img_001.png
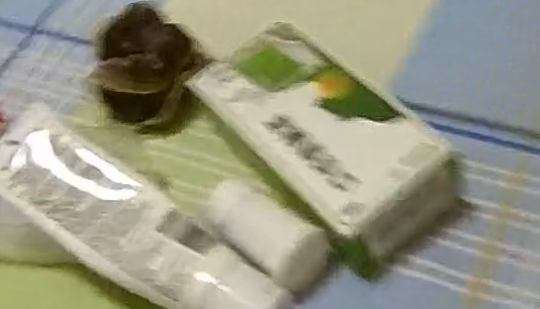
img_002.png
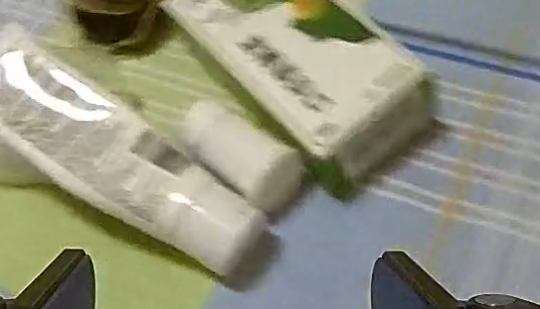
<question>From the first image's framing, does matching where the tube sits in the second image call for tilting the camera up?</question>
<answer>no</answer>
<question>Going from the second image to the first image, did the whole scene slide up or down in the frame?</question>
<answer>down</answer>
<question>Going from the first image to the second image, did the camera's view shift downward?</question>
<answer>yes</answer>
